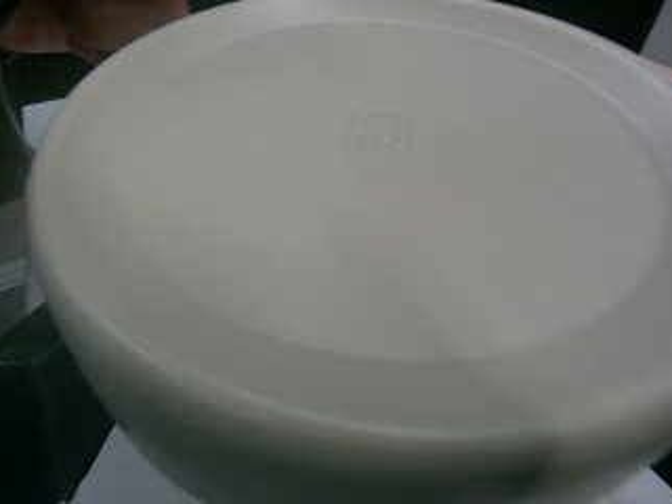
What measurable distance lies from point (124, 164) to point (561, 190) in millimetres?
61

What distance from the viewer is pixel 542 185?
0.065 metres

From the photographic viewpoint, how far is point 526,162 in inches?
2.65

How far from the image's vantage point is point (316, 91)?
0.075m

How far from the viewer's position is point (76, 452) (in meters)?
0.067

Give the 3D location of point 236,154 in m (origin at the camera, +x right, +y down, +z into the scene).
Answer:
(-0.015, -0.014, 0.065)

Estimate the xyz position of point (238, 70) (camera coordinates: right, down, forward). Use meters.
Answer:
(-0.017, -0.031, 0.078)

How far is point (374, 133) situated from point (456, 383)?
3.9cm

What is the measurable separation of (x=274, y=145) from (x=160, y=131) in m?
0.018

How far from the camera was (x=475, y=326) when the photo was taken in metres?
0.052

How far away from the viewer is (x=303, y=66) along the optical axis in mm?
79

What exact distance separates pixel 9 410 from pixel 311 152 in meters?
0.055

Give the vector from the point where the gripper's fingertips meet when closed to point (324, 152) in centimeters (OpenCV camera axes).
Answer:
(-0.4, -2.1, -4.6)

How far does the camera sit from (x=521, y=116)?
0.240 ft

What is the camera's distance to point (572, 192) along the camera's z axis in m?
0.065

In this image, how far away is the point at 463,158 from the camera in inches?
2.65

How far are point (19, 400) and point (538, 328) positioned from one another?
0.066 metres

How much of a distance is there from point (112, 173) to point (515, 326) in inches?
2.18

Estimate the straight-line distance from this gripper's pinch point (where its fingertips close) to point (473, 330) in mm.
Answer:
63

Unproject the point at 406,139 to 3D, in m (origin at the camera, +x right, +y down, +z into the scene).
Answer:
(0.010, -0.017, 0.069)
